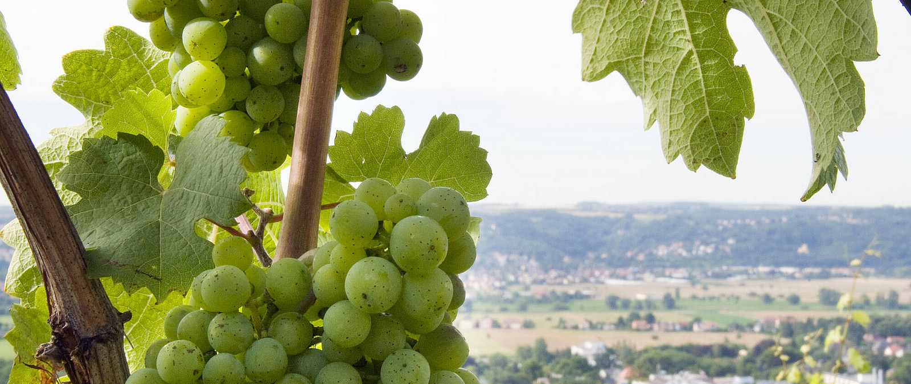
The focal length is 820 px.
Please estimate how far the green grape at (418, 244) lies from the grape vine leaf at (150, 211). Report lengths in metres. Digits only.
Answer: 0.085
How do the grape vine leaf at (150, 211) and the green grape at (418, 244) compare, which is closer to the camera?
Answer: green grape
From the camera, how far is point (262, 311) (metres)? Digits only.
Answer: 0.216
distance camera point (351, 150)
Report lengths in metres. Digits only.
Answer: 0.272
Can you estimate how far point (262, 311) is from point (258, 79) (metres)? Digits only.
Answer: 0.079
0.1 m: is point (635, 47) farther than that from the camera? Reply YES or NO.
Answer: YES
Give the depth of point (258, 79) relative to the camera. Report lengths in metres. Digits only.
Answer: 0.258
